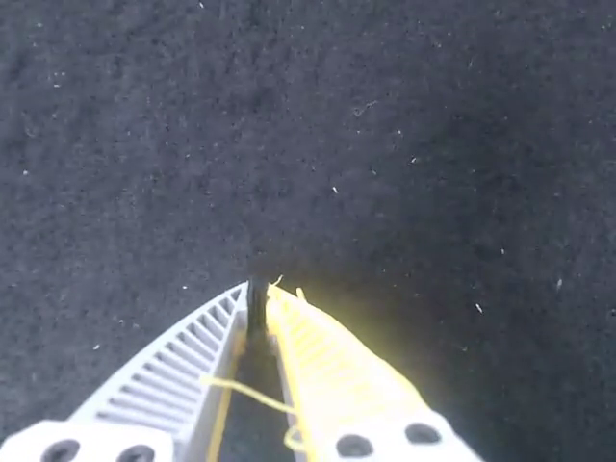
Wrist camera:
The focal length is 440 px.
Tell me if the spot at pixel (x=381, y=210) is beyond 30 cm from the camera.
no
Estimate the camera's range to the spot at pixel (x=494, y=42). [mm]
154 mm
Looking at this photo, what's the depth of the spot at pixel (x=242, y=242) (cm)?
14.2 cm
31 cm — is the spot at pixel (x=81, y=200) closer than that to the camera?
yes
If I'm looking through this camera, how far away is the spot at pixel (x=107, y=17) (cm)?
15.0 cm
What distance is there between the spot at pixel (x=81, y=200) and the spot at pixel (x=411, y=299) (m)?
0.111 m
